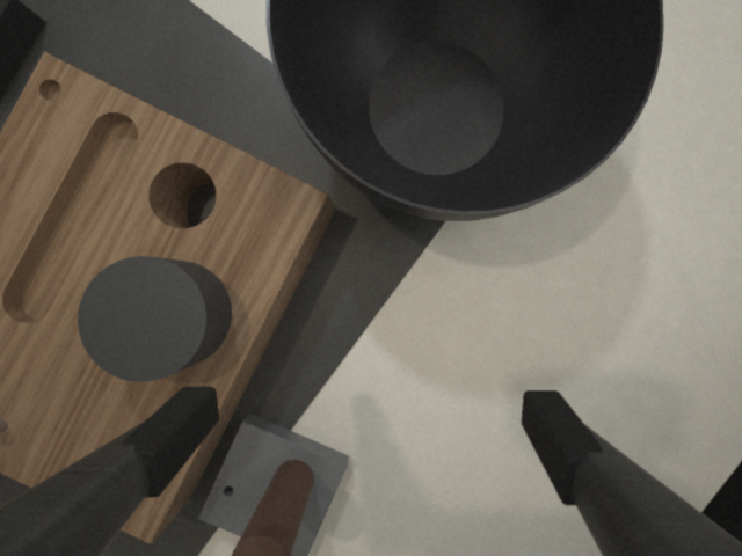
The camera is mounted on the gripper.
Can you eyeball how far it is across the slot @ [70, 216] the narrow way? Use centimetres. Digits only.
2.4

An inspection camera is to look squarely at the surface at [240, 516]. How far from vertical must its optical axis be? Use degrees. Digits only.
0

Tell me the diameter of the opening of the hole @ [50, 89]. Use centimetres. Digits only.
1.1

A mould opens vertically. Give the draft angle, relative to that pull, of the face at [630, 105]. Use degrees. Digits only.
2

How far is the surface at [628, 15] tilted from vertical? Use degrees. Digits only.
5

